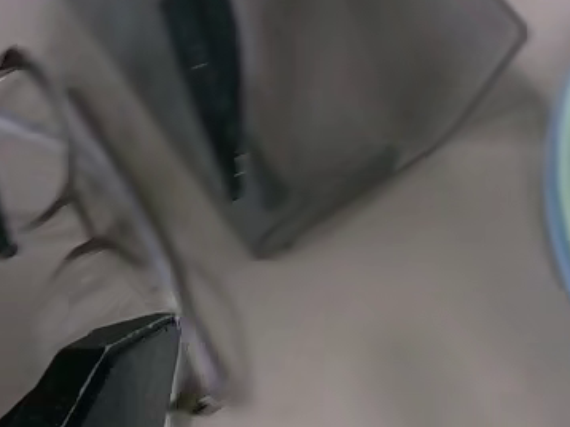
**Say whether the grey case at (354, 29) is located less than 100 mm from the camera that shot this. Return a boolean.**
False

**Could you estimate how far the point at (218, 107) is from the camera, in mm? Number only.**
148

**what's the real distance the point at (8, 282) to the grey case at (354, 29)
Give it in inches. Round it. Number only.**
6

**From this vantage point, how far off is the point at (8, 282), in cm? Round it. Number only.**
19

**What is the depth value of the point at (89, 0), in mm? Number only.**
203

